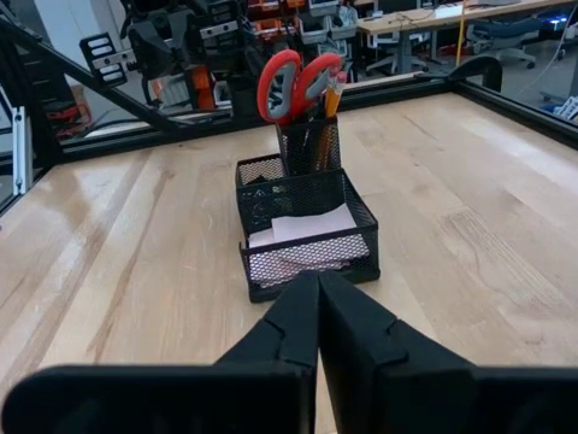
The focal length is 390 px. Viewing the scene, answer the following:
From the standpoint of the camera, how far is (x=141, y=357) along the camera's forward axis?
0.278 meters

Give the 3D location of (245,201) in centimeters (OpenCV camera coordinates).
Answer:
(-4.3, -1.5, 37.7)

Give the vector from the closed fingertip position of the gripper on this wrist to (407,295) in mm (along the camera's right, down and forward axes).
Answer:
(82, 41, 186)

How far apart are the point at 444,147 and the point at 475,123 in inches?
3.69

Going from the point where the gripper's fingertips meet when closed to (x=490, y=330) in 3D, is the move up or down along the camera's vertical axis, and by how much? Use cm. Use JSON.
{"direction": "down", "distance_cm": 5.6}

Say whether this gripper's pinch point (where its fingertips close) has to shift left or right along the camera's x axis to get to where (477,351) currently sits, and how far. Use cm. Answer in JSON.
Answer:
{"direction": "right", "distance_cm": 11.2}

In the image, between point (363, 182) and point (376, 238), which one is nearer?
point (376, 238)

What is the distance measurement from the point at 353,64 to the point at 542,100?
156.0 centimetres

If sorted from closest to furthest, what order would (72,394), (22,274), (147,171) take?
1. (72,394)
2. (22,274)
3. (147,171)

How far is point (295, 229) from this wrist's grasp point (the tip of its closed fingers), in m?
0.252

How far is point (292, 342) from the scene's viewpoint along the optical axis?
0.211 feet

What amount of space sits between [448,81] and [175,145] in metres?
0.502

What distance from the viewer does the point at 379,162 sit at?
0.501m

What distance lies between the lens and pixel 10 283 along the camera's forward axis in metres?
0.380

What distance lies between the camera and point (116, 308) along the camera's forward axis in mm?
328

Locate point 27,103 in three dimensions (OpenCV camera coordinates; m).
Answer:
(-0.438, -0.190, 0.627)

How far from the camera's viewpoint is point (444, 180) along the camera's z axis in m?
0.437

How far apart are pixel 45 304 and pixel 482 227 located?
0.405 meters

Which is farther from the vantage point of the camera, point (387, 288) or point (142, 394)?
point (387, 288)

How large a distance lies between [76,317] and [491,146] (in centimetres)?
50.1

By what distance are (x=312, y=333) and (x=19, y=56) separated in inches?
29.10

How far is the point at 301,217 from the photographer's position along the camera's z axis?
0.381 meters

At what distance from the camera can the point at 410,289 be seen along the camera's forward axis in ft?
0.983

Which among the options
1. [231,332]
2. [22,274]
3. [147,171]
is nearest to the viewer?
[231,332]

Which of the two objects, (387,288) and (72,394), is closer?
(72,394)

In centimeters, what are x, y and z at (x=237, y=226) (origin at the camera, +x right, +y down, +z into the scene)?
(-5.5, 1.0, 41.6)

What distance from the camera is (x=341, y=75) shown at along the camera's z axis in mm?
318
